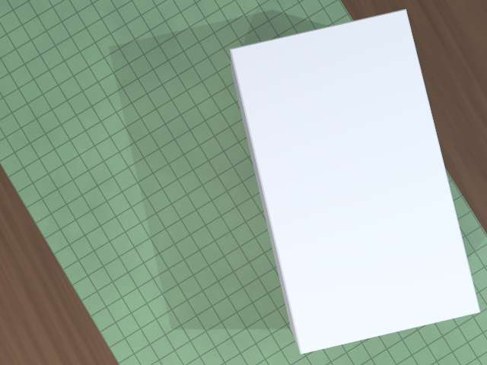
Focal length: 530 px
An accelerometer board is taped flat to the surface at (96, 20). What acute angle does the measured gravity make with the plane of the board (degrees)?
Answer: about 90°
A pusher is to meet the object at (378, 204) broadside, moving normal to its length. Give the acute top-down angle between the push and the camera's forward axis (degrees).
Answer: about 77°
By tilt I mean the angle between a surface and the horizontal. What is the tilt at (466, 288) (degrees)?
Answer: about 0°
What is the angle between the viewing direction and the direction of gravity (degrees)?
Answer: about 2°
